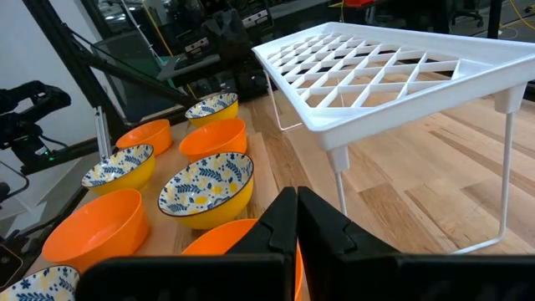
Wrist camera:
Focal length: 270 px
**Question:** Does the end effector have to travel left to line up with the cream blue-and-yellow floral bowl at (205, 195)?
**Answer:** yes

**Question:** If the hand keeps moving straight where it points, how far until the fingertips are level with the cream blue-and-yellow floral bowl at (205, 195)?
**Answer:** Roughly 240 millimetres ahead of the tips.

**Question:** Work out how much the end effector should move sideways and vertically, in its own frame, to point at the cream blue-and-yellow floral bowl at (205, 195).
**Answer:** Move the gripper 109 millimetres left and 137 millimetres down.

